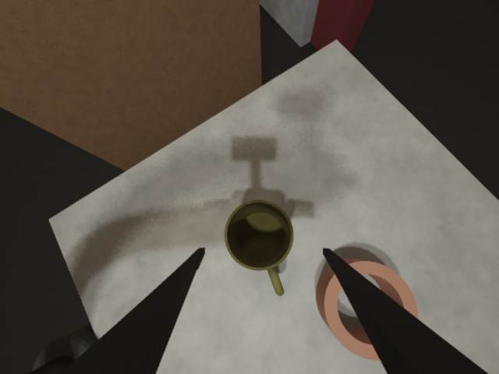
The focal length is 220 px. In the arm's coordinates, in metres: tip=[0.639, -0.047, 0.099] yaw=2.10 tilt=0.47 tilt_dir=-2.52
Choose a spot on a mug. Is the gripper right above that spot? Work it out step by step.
Mug: at (260, 238)
Spot straight below the gripper: (264, 246)
Error right in the picture ≈ -0.007 m
Error up in the picture ≈ 0.012 m
Picture right, in the arm's axes = (cos(yaw), sin(yaw)) = (cos(2.10), sin(2.10)) = (-0.505, 0.863)
Picture up, in the arm's axes = (-sin(yaw), cos(yaw)) = (-0.863, -0.505)
Move = error right × picture right + error up × picture up = -0.007 × (-0.505, 0.863) + 0.012 × (-0.863, -0.505) = (-0.007, -0.012) m
New position = tip + move = (0.639, -0.047) + (-0.007, -0.012) = (0.632, -0.059) m
Length of the move = √((-0.007)² + (-0.012)²) = 0.014 m
Lined up (within 0.02 m)? 0.014 < 0.02, so yes
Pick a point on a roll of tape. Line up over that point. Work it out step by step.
Roll of tape: at (329, 301)
Spot straight below the gripper: (264, 246)
Error right in the picture ≈ 0.077 m
Error up in the picture ≈ -0.063 m
Picture right, in the arm's axes = (cos(yaw), sin(yaw)) = (cos(2.10), sin(2.10)) = (-0.505, 0.863)
Picture up, in the arm's axes = (-sin(yaw), cos(yaw)) = (-0.863, -0.505)
Move = error right × picture right + error up × picture up = 0.077 × (-0.505, 0.863) + (-0.063) × (-0.863, -0.505) = (0.015, 0.098) m
New position = tip + move = (0.639, -0.047) + (0.015, 0.098) = (0.654, 0.051) m
Length of the move = √(0.015² + 0.098²) = 0.099 m
Lined up already (within 0.02 m)? 0.099 ≥ 0.02, so no
